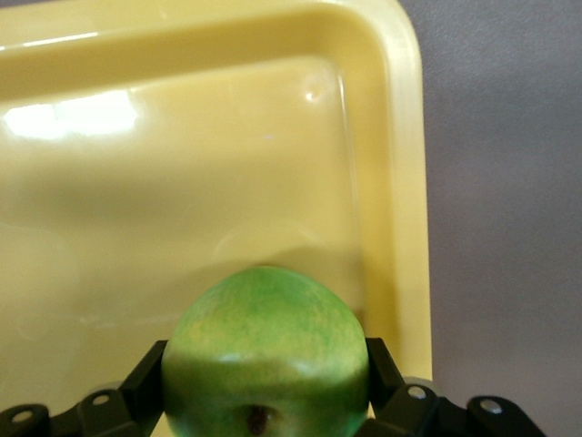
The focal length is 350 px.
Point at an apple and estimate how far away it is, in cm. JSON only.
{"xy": [265, 359], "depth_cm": 11.1}
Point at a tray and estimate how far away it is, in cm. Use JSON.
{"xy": [188, 143], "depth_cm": 14.8}
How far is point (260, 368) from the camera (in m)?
0.11
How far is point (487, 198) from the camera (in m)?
0.17
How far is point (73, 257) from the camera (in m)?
0.16
